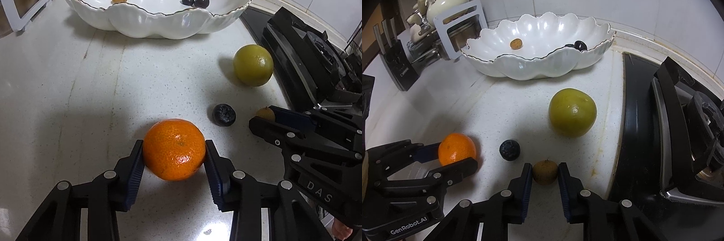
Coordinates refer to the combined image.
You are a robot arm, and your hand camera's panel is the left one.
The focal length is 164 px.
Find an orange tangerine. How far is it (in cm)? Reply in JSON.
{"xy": [174, 149], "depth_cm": 9.6}
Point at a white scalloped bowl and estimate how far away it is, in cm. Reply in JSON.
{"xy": [165, 23], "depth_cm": 14.3}
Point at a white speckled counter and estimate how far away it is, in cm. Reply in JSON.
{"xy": [56, 94], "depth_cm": 14.2}
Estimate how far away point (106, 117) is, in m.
0.139
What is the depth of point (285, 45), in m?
0.232
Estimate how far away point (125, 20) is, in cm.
13.5
